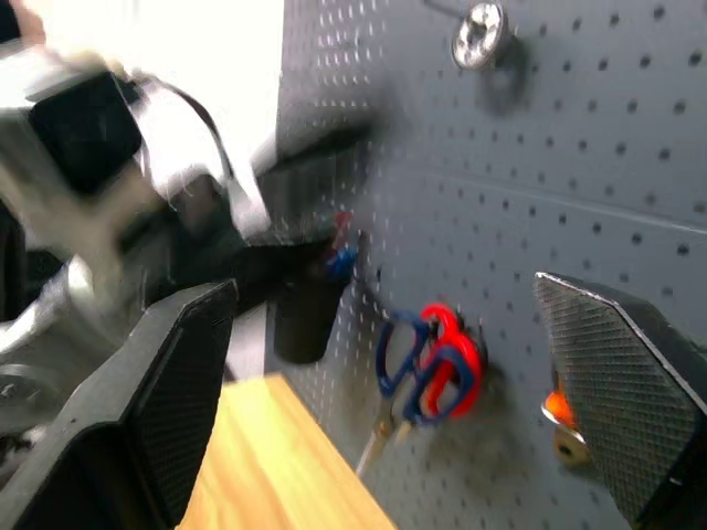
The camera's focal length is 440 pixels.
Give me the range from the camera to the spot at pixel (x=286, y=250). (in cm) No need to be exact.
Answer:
Around 18 cm.
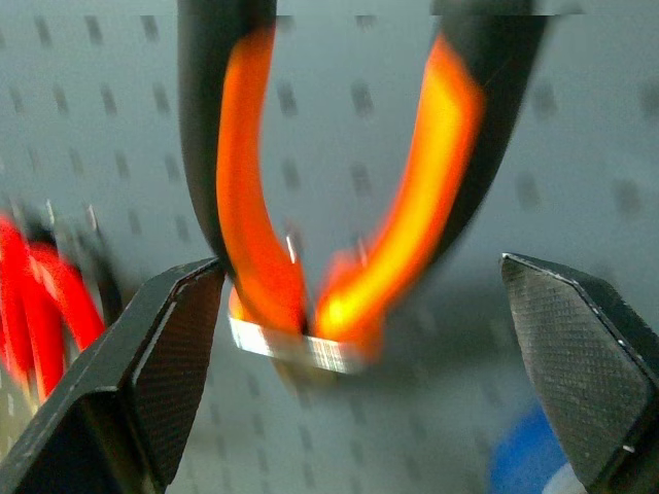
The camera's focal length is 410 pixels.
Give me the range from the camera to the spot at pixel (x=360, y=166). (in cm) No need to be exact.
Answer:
Around 13 cm.
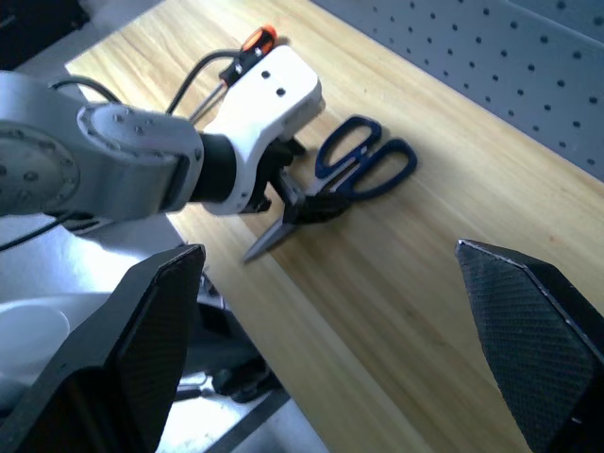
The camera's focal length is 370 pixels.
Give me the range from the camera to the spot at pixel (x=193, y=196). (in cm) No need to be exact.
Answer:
Around 25 cm.
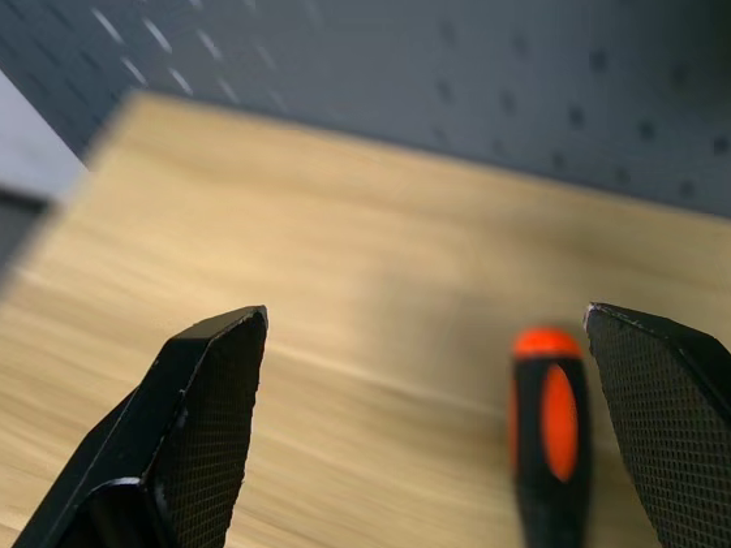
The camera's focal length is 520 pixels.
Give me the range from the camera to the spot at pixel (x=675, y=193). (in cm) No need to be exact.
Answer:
Around 22 cm.
